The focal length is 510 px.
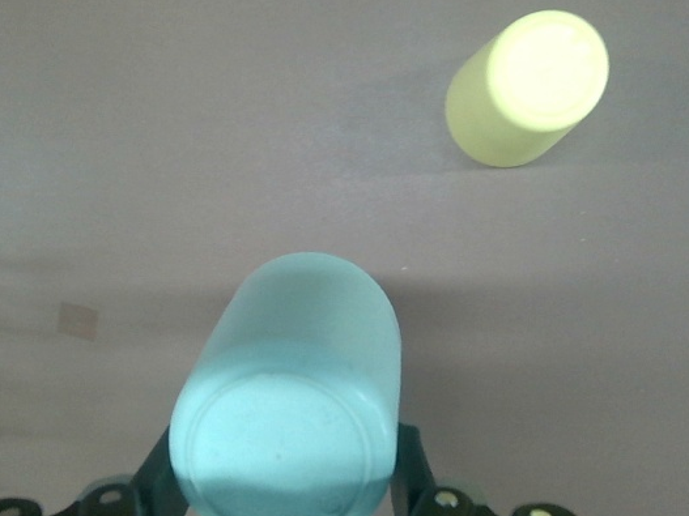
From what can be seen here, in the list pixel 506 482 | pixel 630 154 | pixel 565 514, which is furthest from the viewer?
pixel 506 482

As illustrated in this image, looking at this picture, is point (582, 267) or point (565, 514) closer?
point (565, 514)

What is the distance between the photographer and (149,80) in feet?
1.118

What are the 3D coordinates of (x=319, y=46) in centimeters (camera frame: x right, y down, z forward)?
(-1.6, -13.8, 33.0)

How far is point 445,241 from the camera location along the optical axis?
13.13 inches

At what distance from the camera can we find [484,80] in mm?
252

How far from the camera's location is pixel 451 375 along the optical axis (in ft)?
1.115

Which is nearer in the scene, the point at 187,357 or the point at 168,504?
the point at 168,504

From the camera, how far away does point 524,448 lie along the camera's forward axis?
0.340 meters

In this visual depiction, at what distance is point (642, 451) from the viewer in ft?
1.094

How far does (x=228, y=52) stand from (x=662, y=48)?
27.3 cm

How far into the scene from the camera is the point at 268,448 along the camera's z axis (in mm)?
119

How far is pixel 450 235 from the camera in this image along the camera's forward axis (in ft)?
1.093

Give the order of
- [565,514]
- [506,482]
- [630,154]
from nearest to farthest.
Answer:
[565,514] < [630,154] < [506,482]

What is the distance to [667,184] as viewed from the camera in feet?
1.050

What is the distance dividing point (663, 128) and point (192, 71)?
0.304 meters

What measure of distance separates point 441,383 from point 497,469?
0.233ft

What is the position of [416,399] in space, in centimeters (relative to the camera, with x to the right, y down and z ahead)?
(4.8, 9.6, 34.3)

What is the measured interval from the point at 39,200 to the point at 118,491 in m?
0.307

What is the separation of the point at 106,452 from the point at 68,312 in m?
0.107

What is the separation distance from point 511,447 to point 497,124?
21.4cm

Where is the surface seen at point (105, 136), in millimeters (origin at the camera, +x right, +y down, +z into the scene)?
(-166, -84, 346)
